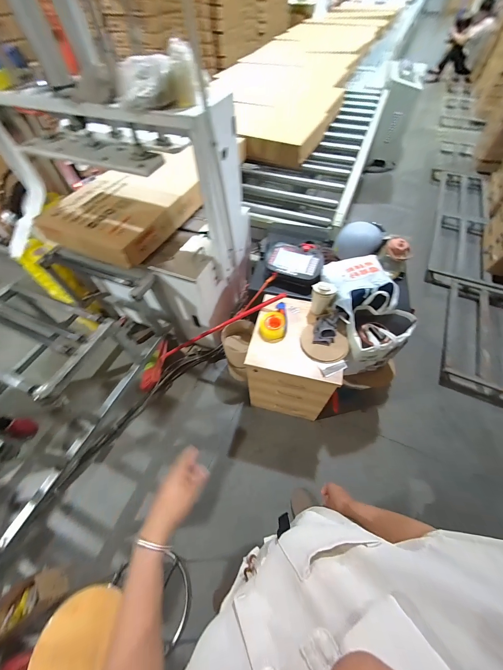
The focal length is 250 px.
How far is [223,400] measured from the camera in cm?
155.0

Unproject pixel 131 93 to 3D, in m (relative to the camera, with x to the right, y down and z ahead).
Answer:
(-0.386, -0.778, 0.800)

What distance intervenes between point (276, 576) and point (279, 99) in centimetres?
277.6

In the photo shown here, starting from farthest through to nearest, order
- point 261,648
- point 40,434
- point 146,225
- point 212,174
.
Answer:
1. point 40,434
2. point 146,225
3. point 212,174
4. point 261,648

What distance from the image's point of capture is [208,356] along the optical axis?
5.340 feet

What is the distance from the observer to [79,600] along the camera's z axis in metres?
0.75

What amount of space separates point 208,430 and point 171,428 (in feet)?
0.74

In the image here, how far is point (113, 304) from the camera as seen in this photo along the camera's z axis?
1.63 m

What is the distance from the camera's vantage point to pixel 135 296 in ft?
3.73

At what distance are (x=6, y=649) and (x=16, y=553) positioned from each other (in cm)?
32.2

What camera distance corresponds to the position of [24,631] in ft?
3.25

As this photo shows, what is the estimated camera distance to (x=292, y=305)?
118.0 centimetres

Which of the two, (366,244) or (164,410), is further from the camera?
(164,410)

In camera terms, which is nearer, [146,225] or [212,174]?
[212,174]

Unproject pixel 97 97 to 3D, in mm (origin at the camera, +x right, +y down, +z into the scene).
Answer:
(-522, -804, 842)

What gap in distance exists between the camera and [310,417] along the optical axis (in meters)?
1.43

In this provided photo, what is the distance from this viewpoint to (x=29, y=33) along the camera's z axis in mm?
791

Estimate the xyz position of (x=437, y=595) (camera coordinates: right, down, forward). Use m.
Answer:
(0.146, 0.204, 0.194)

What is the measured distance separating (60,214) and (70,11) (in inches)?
28.01

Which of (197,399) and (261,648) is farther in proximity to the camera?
(197,399)

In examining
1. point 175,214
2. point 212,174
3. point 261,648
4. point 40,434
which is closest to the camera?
point 261,648

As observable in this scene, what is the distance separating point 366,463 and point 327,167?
1.91 m

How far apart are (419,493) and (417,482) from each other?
0.05m
